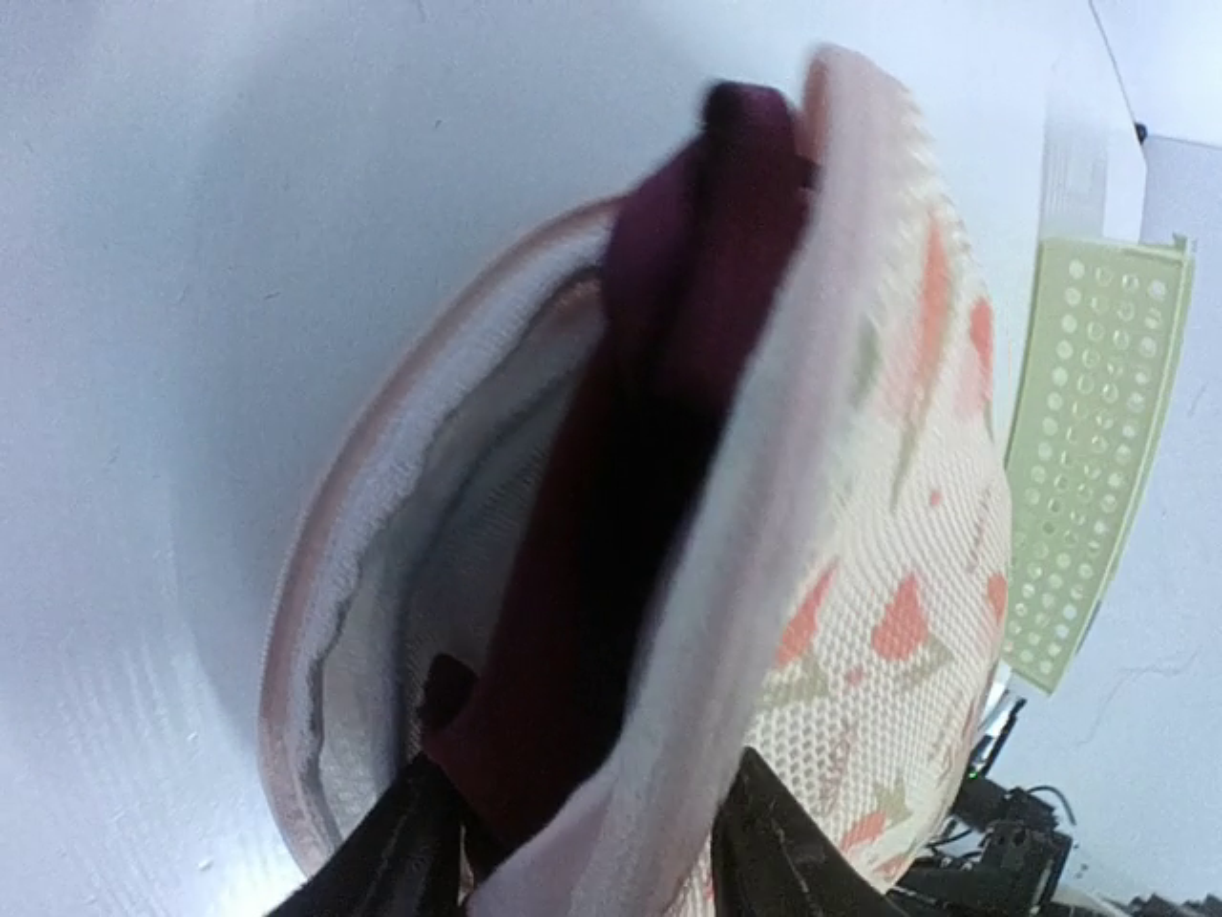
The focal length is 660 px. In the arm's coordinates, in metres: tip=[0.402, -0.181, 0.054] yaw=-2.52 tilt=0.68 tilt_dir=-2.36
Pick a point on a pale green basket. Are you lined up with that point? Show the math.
Pale green basket: pixel (1110, 310)
Where the gripper would land, going straight down: (444, 643)
Gap right in the picture ≈ 0.329 m
Gap up in the picture ≈ 0.061 m
Picture right, in the arm's axes = (cos(yaw), sin(yaw)) = (cos(-2.52), sin(-2.52)) = (-0.813, -0.582)
Picture up, in the arm's axes = (-sin(yaw), cos(yaw)) = (0.582, -0.813)
Move = gap right · picture right + gap up · picture up = 0.329 · (-0.813, -0.582) + 0.061 · (0.582, -0.813) = (-0.232, -0.241) m
Target = tip + move = (0.402, -0.181) + (-0.232, -0.241) = (0.170, -0.422) m
Distance to move = √((-0.232)² + (-0.241)²) = 0.335 m
Lined up (within 0.02 m)? 0.335 ≥ 0.02, so no
